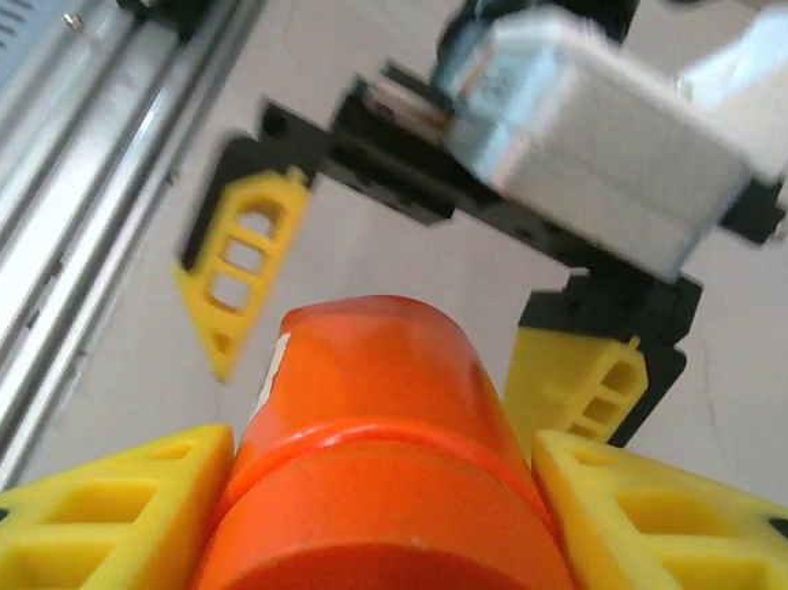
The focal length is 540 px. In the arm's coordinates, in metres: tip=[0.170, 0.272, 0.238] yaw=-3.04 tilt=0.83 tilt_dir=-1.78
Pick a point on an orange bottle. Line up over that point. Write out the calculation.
Orange bottle: at (383, 477)
Going straight down, the gripper lands at: (383, 454)
Gap right in the image ≈ -0.010 m
Gap up in the image ≈ -0.002 m
Image right, in the arm's axes = (cos(yaw), sin(yaw)) = (cos(-3.04), sin(-3.04)) = (-0.995, -0.101)
Image up, in the arm's axes = (-sin(yaw), cos(yaw)) = (0.101, -0.995)
Move = gap right * image right + gap up * image up = -0.010 * (-0.995, -0.101) + (-0.002) * (0.101, -0.995) = (0.010, 0.003) m
Goal = tip + move = (0.170, 0.272) + (0.010, 0.003) = (0.180, 0.275) m
Length of the move = sqrt(0.010^2 + 0.003^2) = 0.010 m
Lined up before moving (within 0.02 m)? 0.010 < 0.02, so yes
